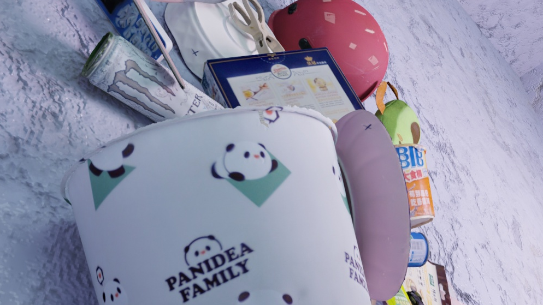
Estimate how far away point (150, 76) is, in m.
0.52
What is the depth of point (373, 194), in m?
0.48
